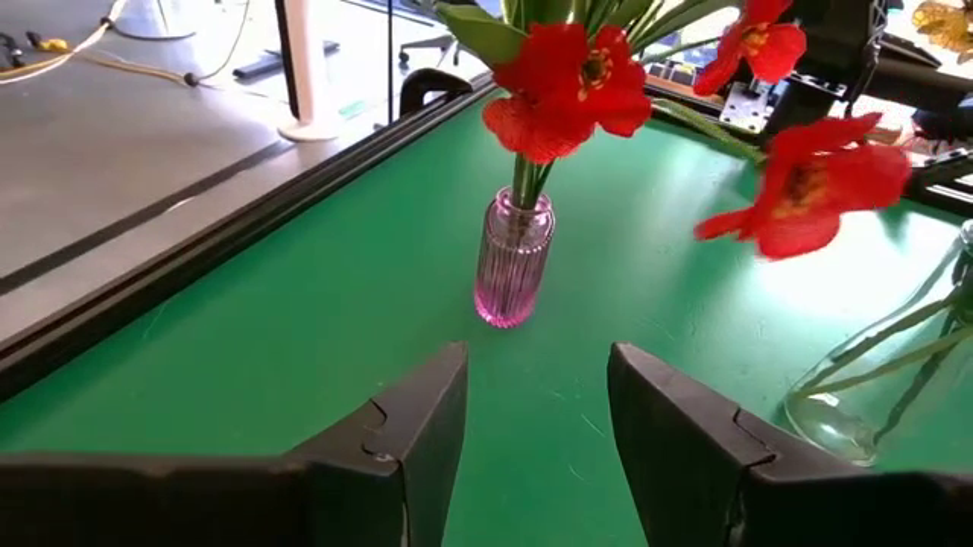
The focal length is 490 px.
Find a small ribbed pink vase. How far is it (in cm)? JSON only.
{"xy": [519, 230], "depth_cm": 29.2}
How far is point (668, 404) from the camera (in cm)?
7.6
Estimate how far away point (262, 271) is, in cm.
34.1
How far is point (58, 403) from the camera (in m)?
0.25
